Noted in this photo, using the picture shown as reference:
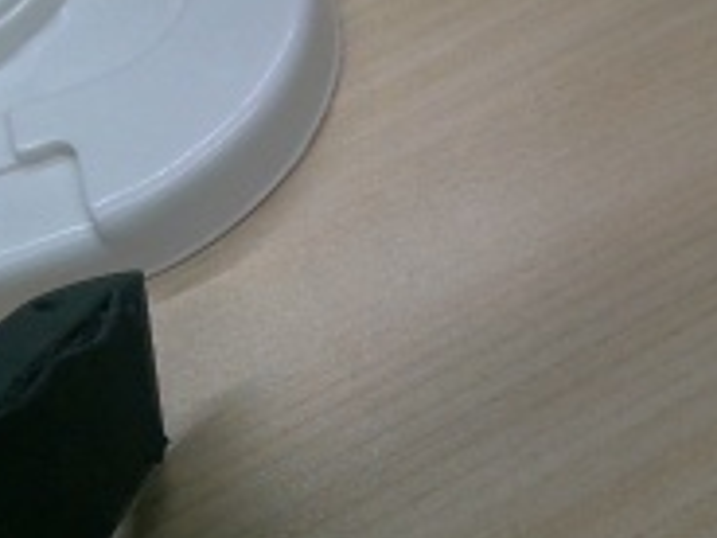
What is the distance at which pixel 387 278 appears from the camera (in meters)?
0.113

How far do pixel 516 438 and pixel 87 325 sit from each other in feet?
0.166

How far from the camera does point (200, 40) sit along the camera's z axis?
11.8 cm

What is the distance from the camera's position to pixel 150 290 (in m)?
0.117

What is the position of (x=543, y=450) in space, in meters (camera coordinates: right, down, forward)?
(0.022, 0.022, 0.100)

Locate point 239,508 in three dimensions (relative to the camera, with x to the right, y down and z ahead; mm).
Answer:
(-14, 28, 102)

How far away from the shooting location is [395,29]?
0.433 ft

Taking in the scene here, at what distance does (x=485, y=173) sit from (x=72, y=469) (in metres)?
0.067

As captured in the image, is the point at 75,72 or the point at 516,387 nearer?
the point at 516,387

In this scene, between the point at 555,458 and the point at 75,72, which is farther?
the point at 75,72

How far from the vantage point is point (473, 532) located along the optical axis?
0.097m

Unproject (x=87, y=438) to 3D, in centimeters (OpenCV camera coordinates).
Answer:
(-2.4, 1.5, 8.1)

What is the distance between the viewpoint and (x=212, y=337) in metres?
0.112

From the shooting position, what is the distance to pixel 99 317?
84 millimetres

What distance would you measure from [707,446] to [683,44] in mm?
62

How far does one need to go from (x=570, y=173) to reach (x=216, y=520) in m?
0.065

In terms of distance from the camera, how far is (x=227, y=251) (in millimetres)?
118

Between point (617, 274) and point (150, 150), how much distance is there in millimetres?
62

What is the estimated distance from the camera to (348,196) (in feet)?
0.391

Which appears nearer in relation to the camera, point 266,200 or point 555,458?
point 555,458

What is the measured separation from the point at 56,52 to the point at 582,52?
0.077 meters
